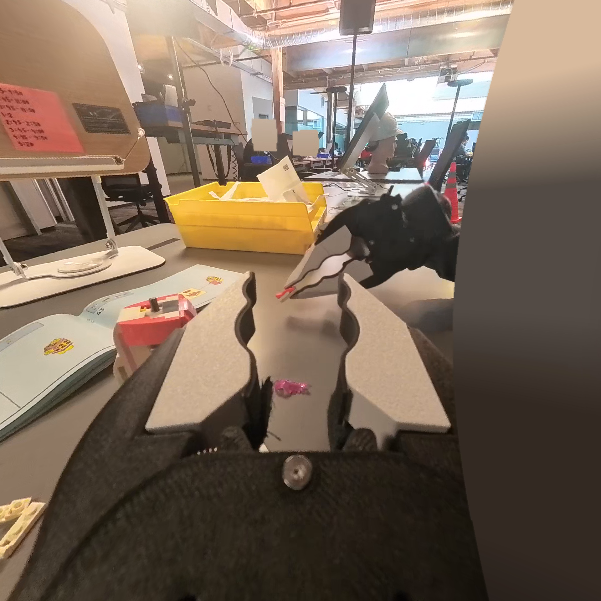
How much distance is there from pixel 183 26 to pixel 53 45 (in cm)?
49.4

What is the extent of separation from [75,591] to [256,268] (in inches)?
16.71

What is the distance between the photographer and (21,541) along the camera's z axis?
130mm

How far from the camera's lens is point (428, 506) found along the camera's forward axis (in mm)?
46

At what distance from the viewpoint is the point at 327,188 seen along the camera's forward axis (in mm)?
1328

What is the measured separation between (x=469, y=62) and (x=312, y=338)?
23.512 ft

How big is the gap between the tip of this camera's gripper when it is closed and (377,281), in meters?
0.161

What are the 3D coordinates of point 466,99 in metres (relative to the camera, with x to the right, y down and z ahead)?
(3.214, -3.880, 4.872)

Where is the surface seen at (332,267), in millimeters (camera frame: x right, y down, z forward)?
(54, -55, 419)

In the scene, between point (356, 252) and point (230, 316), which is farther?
point (356, 252)

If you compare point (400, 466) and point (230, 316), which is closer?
point (400, 466)

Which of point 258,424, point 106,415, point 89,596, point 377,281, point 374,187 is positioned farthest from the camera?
point 374,187

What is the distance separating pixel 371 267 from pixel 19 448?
0.324m

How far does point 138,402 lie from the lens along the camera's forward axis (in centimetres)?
6.7

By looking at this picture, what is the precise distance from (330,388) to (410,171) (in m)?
2.299

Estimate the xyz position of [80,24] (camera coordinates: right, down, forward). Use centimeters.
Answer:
(-34.0, -42.6, 38.9)

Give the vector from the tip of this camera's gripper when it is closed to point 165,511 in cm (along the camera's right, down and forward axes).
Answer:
(-2.4, 5.3, -10.7)

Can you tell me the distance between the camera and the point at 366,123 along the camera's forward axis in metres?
0.901

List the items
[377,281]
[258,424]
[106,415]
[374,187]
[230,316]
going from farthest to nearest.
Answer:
1. [374,187]
2. [377,281]
3. [258,424]
4. [230,316]
5. [106,415]

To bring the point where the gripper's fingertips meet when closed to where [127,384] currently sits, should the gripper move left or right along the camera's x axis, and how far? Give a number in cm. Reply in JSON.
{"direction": "left", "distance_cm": 5.0}

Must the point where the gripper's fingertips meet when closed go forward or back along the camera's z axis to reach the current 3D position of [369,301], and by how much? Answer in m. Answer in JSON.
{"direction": "back", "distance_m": 0.043}

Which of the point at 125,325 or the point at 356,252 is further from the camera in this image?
the point at 356,252

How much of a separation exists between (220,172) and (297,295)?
3266 mm

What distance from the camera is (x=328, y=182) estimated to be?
155.3cm

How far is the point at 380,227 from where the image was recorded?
0.890 ft

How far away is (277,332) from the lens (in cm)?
28.2

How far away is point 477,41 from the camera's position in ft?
14.000
